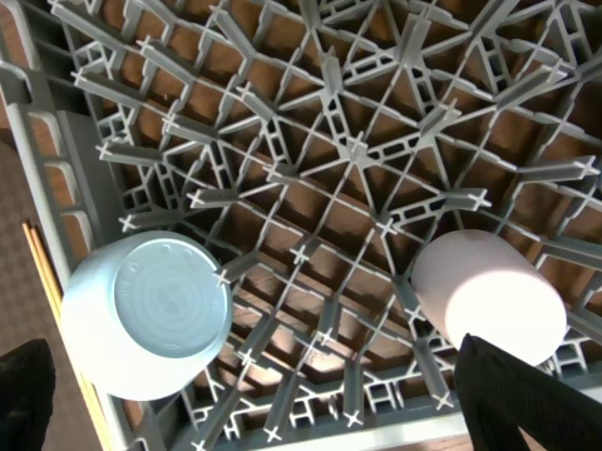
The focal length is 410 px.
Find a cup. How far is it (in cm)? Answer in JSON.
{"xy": [489, 300], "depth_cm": 20.9}
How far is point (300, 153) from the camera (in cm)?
32.6
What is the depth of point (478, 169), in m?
0.299
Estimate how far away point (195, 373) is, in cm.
27.8
